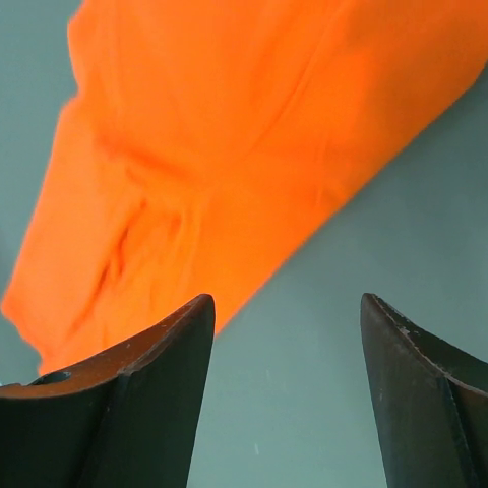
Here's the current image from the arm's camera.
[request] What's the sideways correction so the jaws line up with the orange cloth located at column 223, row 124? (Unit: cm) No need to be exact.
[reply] left by 4
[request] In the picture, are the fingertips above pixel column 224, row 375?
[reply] yes
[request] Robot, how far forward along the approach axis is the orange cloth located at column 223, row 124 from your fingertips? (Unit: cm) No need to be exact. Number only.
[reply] 11
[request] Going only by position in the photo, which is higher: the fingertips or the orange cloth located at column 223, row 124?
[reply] the orange cloth located at column 223, row 124
